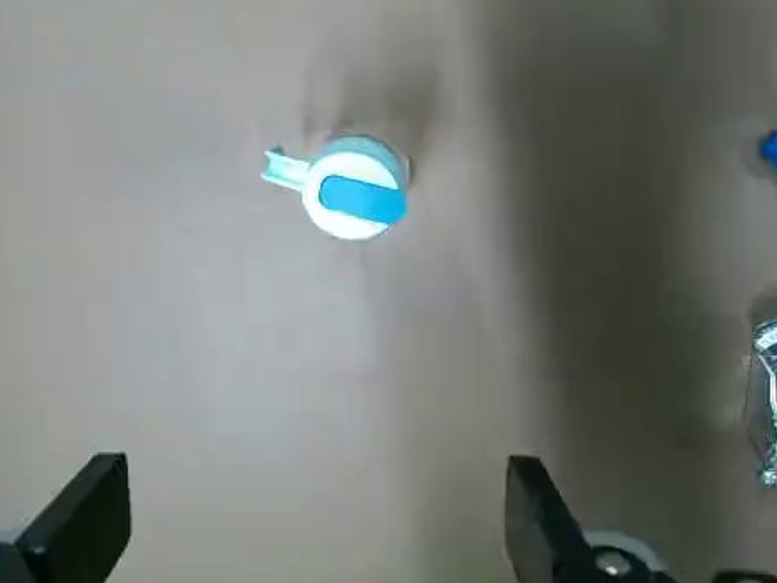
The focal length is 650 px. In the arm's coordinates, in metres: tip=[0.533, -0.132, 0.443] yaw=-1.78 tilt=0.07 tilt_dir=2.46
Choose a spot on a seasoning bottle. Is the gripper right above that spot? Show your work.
Seasoning bottle: at (352, 186)
Where the gripper would land: (371, 221)
Offset right in the image ≈ -0.006 m
Offset up in the image ≈ 0.048 m
Image right, in the arm's axes = (cos(yaw), sin(yaw)) = (cos(-1.78), sin(-1.78)) = (-0.208, -0.978)
Image up, in the arm's axes = (-sin(yaw), cos(yaw)) = (0.978, -0.208)
Move = offset right × image right + offset up × image up = -0.006 × (-0.208, -0.978) + 0.048 × (0.978, -0.208) = (0.048, -0.004) m
Target = tip + move = (0.533, -0.132) + (0.048, -0.004) = (0.581, -0.136) m
Distance to move = √(0.048² + (-0.004)²) = 0.048 m
Lined up (within 0.02 m)? 0.048 ≥ 0.02, so no
